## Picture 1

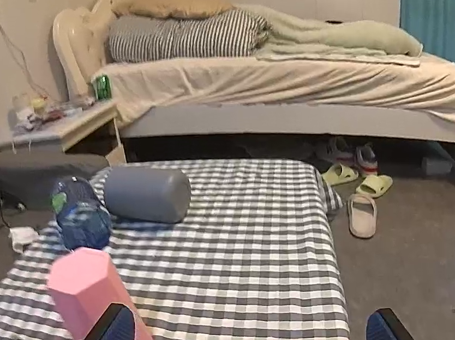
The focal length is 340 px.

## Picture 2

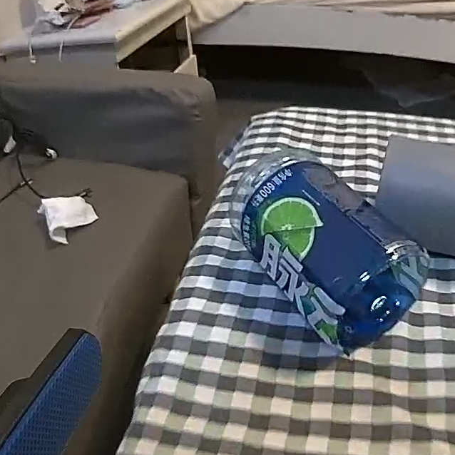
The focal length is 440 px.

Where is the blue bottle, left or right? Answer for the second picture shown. right
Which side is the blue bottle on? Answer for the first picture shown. left
